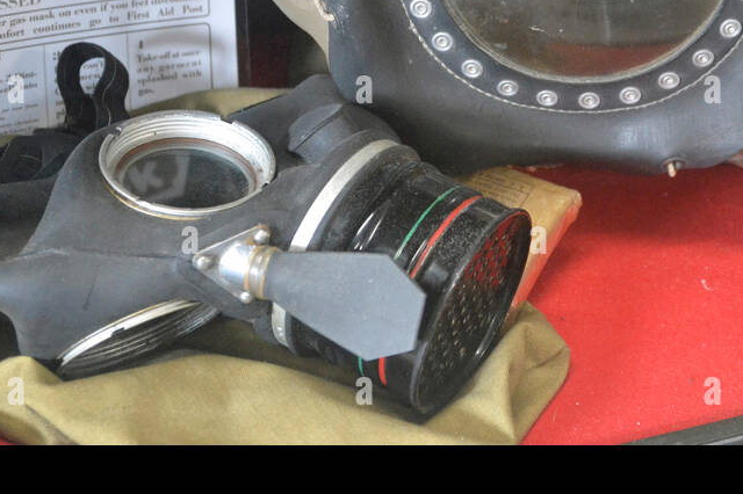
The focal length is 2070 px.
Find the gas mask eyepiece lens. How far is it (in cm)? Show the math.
Position in the image: (184, 162)
Opposite edges: (100, 161), (273, 164)
Apparent size = √((273 - 100)² + (164 - 161)²) = 173 px
Physical size ≈ 7.4 cm
Depth = focal length · physical size / apparent size = 2070 · 7.4 / 173 = 88.5 cm
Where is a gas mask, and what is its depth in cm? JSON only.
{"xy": [229, 248], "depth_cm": 83.6}
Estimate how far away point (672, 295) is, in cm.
98.3
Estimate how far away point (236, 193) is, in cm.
87.6
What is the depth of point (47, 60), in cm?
101.2
